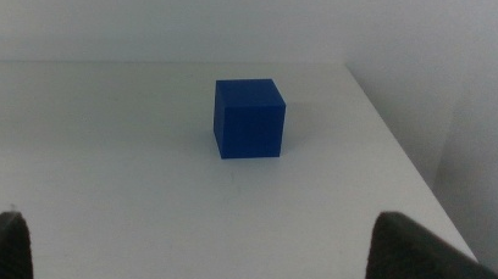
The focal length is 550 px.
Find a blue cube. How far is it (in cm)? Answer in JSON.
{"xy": [248, 117], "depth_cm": 45.1}
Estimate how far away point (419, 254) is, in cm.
9.7
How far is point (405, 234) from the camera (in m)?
0.103
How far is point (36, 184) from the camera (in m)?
0.431
